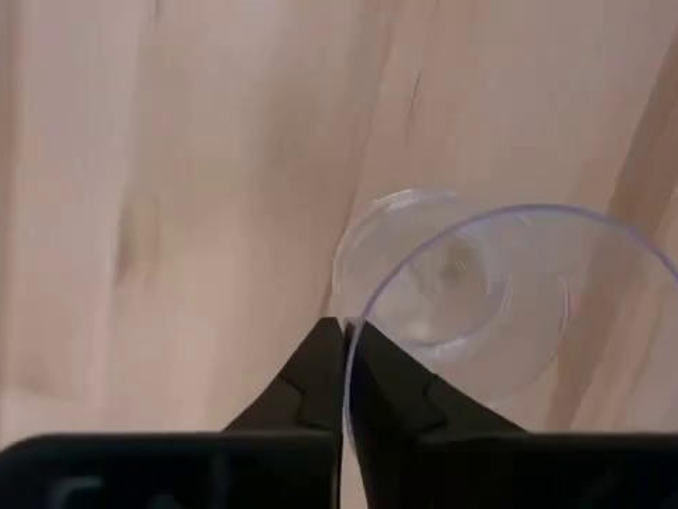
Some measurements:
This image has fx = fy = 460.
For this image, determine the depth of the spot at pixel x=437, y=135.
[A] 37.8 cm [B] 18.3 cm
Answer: B
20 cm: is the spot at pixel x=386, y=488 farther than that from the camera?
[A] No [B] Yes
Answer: A
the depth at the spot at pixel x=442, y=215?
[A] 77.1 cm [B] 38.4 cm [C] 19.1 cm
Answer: C
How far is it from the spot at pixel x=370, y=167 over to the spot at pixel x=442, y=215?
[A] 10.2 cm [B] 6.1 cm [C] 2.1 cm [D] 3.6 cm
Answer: D
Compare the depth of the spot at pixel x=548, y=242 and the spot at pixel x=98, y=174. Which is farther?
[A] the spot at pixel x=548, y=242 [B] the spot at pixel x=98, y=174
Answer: A
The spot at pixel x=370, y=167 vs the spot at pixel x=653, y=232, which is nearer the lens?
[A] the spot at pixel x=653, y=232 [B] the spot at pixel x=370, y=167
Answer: B
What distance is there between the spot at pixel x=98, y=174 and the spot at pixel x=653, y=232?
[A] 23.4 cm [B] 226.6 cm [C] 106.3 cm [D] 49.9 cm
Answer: A
